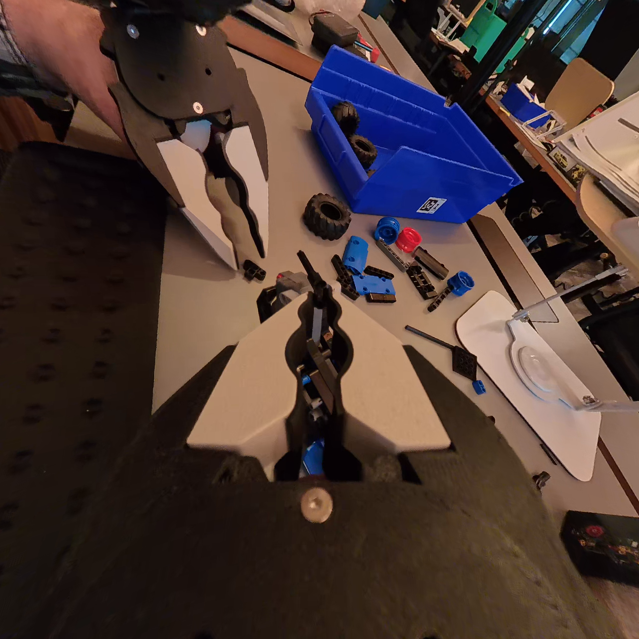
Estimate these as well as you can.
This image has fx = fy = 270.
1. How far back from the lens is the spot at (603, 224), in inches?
9.8 inches
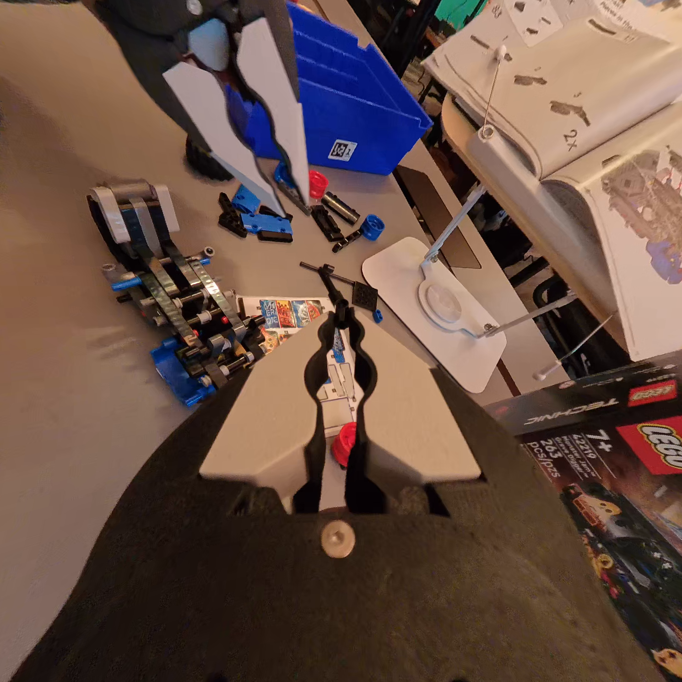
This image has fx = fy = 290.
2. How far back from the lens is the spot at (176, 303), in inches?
7.5 inches
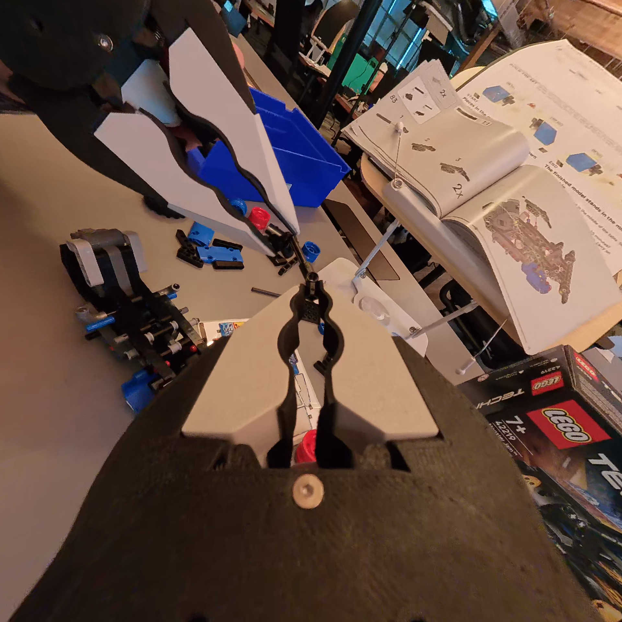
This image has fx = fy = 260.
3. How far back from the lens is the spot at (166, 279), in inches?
11.1 inches
